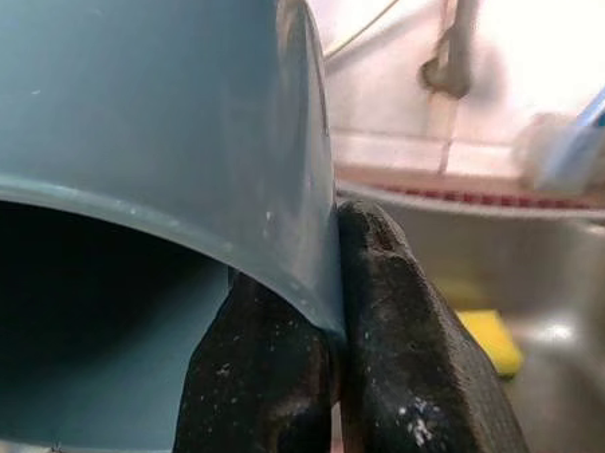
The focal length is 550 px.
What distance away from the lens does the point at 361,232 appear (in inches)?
3.17

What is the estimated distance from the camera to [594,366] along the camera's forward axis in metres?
0.548

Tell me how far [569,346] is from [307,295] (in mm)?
588

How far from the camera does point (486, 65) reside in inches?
22.54

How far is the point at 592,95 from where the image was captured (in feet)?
1.938

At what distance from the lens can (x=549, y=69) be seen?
22.69 inches

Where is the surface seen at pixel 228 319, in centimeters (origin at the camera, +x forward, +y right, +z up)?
(6.4, -0.9, -1.1)

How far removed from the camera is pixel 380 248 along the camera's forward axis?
0.076 meters

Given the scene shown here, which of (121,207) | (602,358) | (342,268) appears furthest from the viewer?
(602,358)

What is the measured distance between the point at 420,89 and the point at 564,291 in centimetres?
25.8

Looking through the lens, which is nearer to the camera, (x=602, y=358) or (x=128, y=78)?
(x=128, y=78)

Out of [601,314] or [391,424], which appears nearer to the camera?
[391,424]

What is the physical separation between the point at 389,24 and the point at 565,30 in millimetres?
185

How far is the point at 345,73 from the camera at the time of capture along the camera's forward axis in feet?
1.872

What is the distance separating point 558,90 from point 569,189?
11.1cm

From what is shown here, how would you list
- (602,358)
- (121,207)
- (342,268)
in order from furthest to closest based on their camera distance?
1. (602,358)
2. (342,268)
3. (121,207)

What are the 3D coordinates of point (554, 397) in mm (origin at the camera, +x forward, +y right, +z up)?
(528, 237, -160)

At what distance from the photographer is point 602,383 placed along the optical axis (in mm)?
533

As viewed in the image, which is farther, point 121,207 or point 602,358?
point 602,358

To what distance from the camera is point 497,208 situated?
54.6 cm

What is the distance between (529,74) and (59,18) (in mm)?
598

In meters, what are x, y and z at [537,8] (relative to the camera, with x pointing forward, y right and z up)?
(0.549, 0.242, 0.226)
